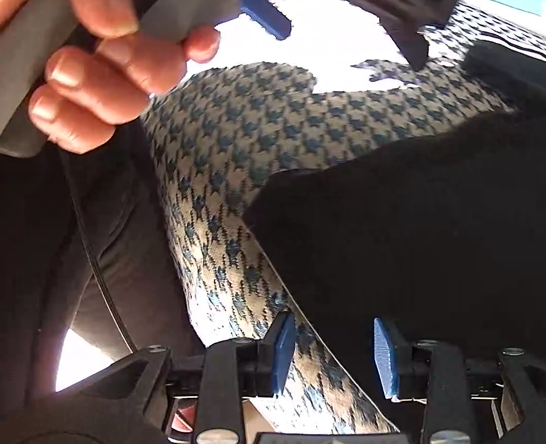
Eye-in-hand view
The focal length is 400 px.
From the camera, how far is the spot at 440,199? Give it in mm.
217 mm.
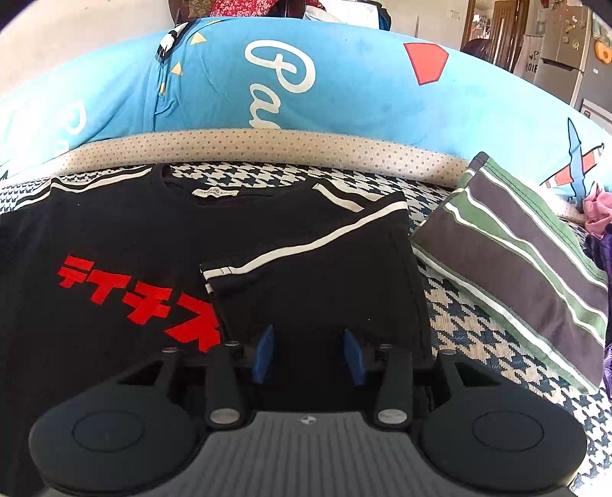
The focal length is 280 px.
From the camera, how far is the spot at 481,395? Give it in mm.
57 mm.
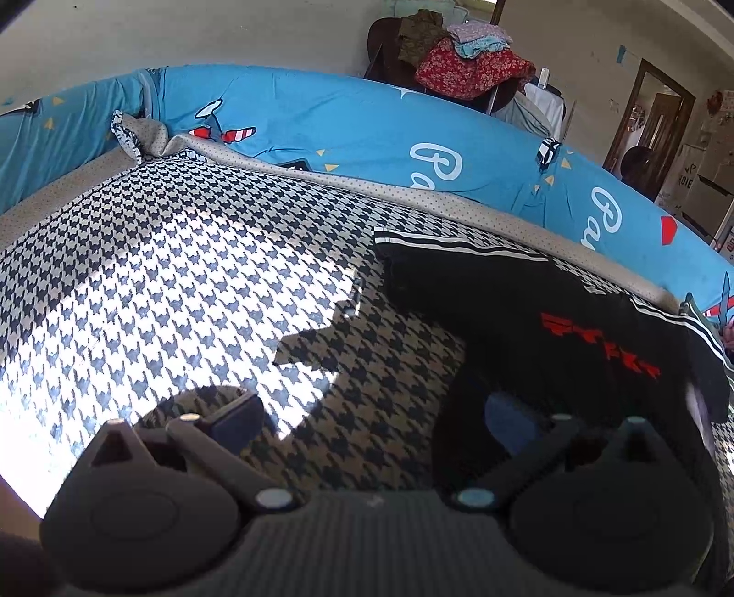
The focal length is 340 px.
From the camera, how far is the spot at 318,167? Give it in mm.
480 mm.
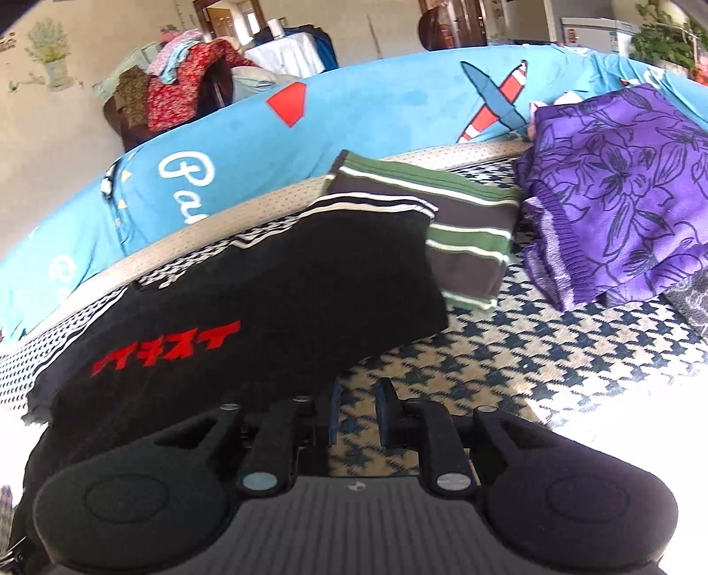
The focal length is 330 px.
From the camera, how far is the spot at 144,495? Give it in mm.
45 mm.
